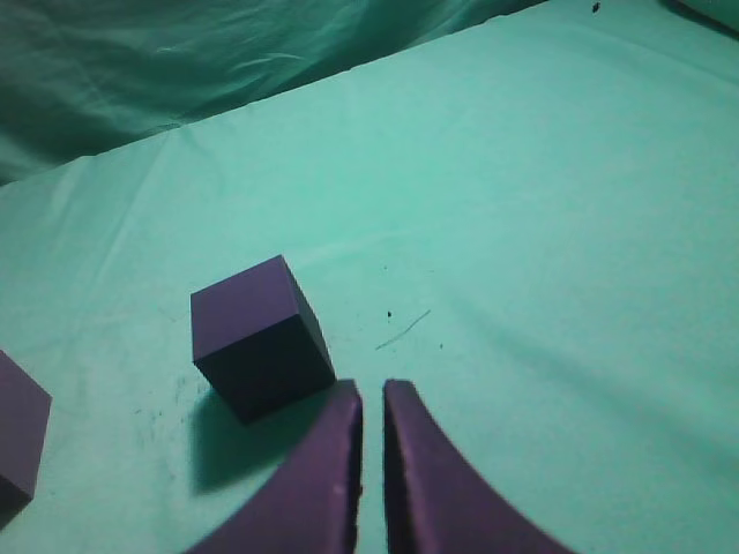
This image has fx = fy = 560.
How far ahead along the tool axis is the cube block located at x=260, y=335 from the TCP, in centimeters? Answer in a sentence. Along the tool axis, the cube block located at x=260, y=335 sits beyond the tool tip by 12.9 cm.
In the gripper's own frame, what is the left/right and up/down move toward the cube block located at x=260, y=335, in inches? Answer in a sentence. The in-plane displacement from the gripper axis to the cube block located at x=260, y=335 amounts to 1.9 in left and 2.8 in down.
